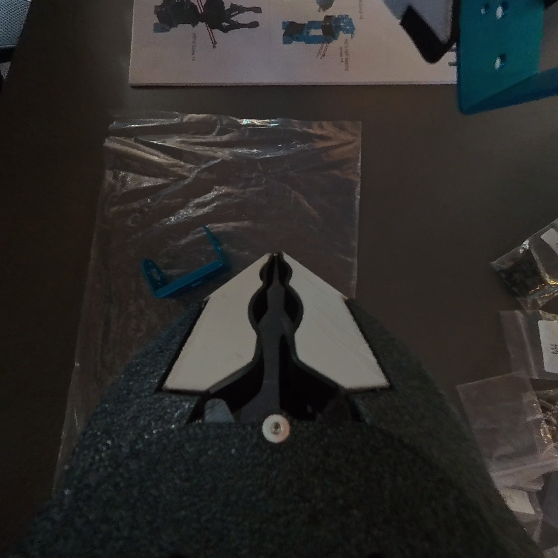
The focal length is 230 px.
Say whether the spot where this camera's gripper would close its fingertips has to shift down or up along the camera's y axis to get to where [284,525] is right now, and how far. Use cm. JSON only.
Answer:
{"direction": "down", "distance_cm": 5.6}

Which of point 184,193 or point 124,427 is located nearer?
point 124,427

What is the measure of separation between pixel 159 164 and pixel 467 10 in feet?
0.55

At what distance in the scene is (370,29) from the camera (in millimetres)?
172

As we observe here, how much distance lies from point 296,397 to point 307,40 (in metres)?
0.25

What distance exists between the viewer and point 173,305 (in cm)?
15.3

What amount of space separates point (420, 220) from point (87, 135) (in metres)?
0.24

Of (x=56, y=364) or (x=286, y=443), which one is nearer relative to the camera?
(x=286, y=443)

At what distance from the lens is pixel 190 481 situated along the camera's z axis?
4.4 cm

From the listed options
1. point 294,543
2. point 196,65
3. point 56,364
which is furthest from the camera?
point 196,65

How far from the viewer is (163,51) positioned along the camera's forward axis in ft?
0.56

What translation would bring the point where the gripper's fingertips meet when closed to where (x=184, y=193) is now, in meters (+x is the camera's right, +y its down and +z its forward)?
(-0.064, -0.044, 0.009)

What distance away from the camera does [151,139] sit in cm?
16.5

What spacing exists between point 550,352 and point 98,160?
0.32m

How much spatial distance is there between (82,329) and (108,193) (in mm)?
93

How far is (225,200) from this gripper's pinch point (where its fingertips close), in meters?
0.05

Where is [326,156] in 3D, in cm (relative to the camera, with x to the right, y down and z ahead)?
(3.3, -8.5, 16.3)

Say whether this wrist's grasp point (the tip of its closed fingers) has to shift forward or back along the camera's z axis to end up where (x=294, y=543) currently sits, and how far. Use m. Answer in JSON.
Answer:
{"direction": "back", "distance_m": 0.115}

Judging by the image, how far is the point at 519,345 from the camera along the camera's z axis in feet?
0.48

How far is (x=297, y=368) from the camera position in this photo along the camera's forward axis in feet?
0.23

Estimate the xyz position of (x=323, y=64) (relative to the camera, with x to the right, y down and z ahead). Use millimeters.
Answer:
(33, -156, 170)

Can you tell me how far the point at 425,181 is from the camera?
16.1 cm

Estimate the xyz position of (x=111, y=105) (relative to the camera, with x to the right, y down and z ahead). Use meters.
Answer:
(-0.120, -0.124, 0.168)

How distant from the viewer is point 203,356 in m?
0.07

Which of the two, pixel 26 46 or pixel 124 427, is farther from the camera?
pixel 26 46

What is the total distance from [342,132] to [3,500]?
317mm

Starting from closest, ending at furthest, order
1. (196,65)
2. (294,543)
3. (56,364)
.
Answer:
(294,543), (56,364), (196,65)
